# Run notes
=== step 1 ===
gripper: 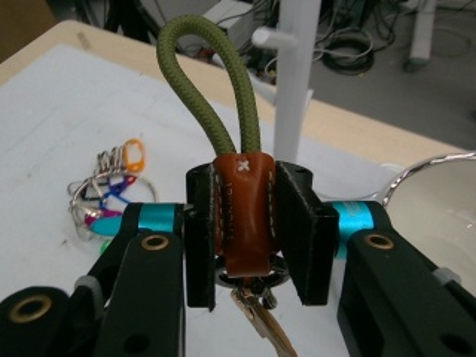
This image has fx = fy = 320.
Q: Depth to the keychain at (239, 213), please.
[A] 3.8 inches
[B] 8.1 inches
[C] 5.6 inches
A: A
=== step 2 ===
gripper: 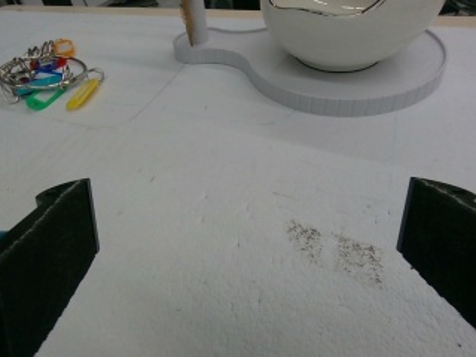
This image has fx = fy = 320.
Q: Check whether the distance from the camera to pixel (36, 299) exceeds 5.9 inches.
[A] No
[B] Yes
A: A
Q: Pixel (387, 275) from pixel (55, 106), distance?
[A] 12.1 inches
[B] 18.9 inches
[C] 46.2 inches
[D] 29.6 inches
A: A
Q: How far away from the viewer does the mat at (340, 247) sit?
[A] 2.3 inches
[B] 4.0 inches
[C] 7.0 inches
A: C
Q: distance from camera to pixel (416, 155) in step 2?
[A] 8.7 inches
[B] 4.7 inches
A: A
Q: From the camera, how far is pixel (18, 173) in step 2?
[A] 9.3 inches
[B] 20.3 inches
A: A
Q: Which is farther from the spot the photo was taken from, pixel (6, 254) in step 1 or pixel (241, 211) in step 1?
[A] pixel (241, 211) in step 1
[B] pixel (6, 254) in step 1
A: B
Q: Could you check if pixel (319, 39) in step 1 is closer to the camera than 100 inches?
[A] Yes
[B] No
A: A
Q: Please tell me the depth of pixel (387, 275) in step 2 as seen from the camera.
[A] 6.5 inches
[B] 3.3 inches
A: A
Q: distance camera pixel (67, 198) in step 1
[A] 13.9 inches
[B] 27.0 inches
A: A
